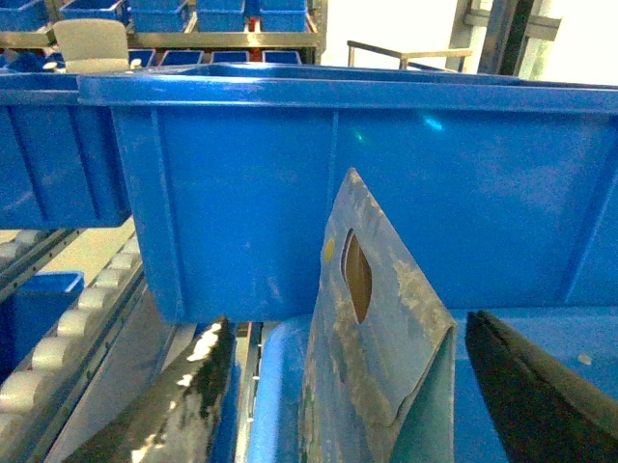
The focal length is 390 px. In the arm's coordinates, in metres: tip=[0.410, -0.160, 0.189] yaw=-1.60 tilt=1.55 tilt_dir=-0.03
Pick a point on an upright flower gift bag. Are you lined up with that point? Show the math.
Upright flower gift bag: at (372, 329)
Spot straight below the gripper: (339, 427)
Offset right in the image ≈ 0.008 m
Offset up in the image ≈ 0.012 m
Image right, in the arm's axes = (cos(yaw), sin(yaw)) = (cos(-1.60), sin(-1.60)) = (-0.029, -1.000)
Image up, in the arm's axes = (-sin(yaw), cos(yaw)) = (1.000, -0.029)
Move = offset right × image right + offset up × image up = 0.008 × (-0.029, -1.000) + 0.012 × (1.000, -0.029) = (0.012, -0.008) m
Target = tip + move = (0.410, -0.160) + (0.012, -0.008) = (0.422, -0.168) m
Length of the move = √(0.012² + (-0.008)²) = 0.014 m
Lined up (within 0.02 m)? 0.014 < 0.02, so yes
